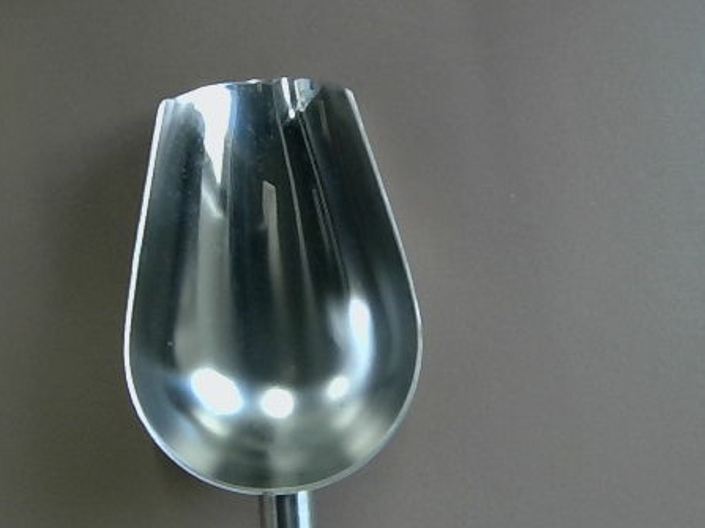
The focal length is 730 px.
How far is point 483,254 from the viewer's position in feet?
0.935

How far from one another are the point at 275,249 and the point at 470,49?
0.362 ft

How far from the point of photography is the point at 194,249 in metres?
0.259

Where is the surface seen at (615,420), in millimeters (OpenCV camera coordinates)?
(101, 60, 288)

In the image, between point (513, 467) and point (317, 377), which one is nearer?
point (317, 377)

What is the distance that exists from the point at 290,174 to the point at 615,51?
13.7 centimetres

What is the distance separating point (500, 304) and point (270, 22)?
0.465 feet

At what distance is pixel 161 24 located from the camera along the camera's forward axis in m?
0.278

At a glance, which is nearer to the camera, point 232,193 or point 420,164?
point 232,193

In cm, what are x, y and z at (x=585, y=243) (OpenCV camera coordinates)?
(9.0, -0.8, 28.6)

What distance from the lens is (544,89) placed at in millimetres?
284

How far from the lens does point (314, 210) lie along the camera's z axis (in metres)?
0.263

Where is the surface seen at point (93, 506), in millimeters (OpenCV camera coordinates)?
(-99, 93, 281)

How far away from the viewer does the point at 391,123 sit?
0.282 metres

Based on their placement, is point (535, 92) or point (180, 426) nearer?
point (180, 426)

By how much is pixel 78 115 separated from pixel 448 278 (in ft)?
0.516

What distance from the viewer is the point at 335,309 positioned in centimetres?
26.2

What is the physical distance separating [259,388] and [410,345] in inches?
2.19

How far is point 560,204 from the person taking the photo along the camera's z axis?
28.6 cm

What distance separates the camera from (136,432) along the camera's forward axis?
281 mm

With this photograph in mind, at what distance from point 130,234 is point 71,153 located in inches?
1.53
